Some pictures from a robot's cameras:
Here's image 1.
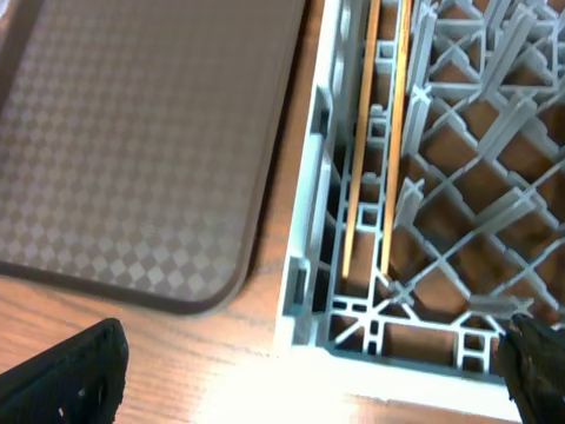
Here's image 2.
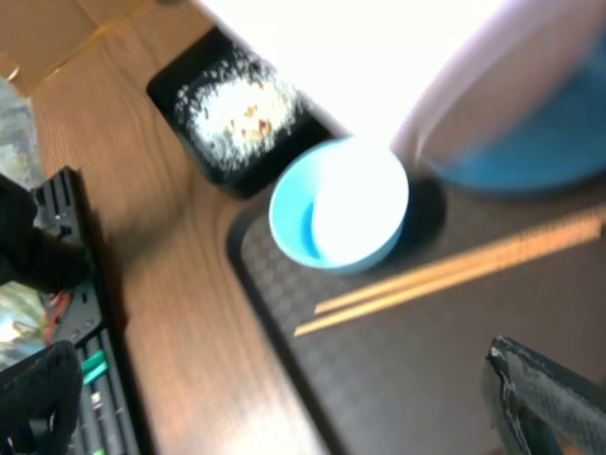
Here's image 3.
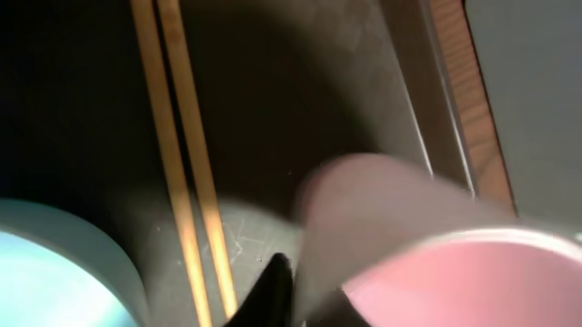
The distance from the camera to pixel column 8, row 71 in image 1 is 39.5 centimeters.
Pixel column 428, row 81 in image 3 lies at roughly 15.1 centimeters from the camera.
